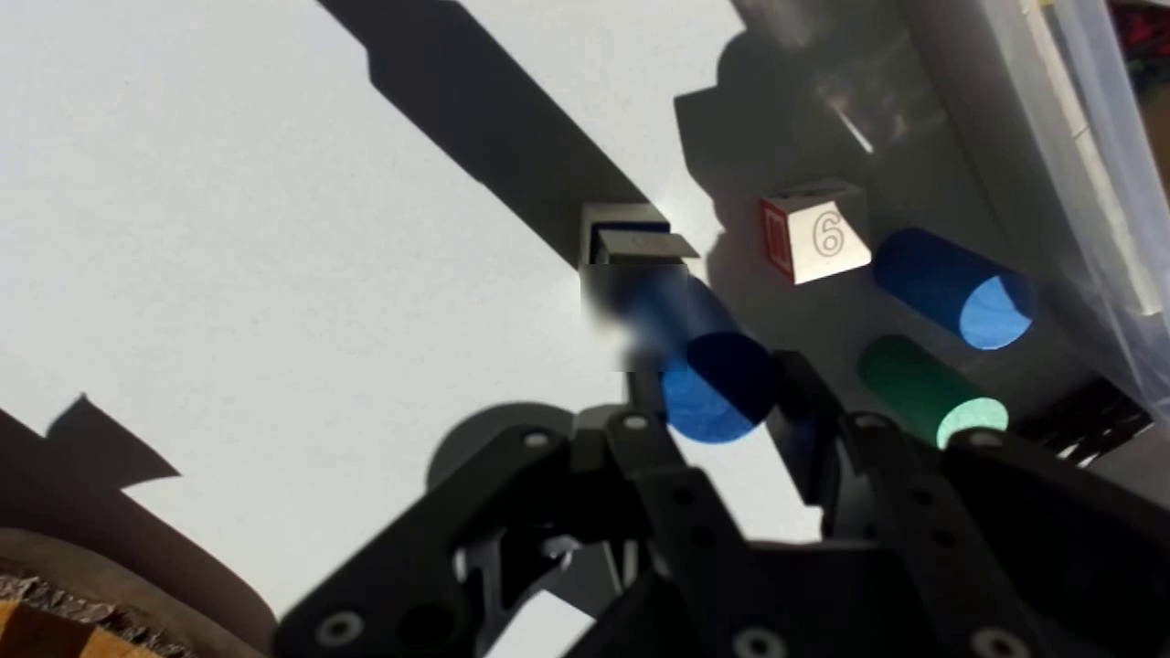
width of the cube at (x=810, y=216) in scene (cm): 4
